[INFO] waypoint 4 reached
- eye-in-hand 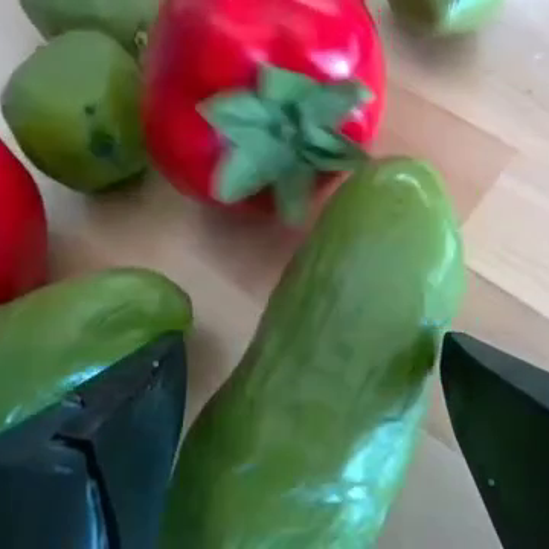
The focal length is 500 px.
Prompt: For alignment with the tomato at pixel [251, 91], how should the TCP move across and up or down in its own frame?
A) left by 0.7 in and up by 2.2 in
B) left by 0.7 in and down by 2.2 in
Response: A

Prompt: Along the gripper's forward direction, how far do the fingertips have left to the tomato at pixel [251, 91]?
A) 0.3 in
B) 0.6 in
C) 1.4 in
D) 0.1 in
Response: C

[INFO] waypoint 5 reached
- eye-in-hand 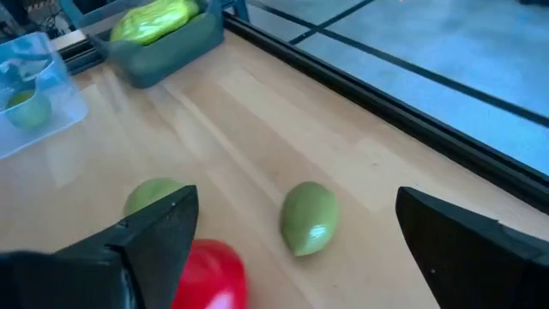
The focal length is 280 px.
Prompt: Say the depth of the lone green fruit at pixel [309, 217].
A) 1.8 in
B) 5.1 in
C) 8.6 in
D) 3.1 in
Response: C

